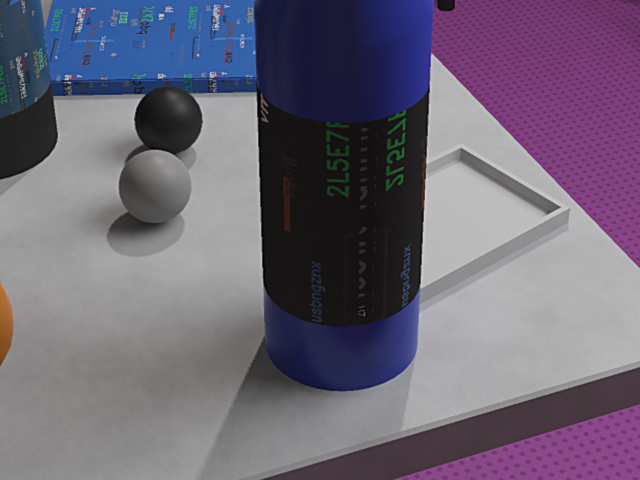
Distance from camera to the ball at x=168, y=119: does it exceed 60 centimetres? yes
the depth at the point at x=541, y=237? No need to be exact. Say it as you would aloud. eighty-one centimetres
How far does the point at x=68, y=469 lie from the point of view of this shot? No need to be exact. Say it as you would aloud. sixty-seven centimetres
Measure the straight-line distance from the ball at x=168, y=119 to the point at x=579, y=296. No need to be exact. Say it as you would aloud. twenty-five centimetres
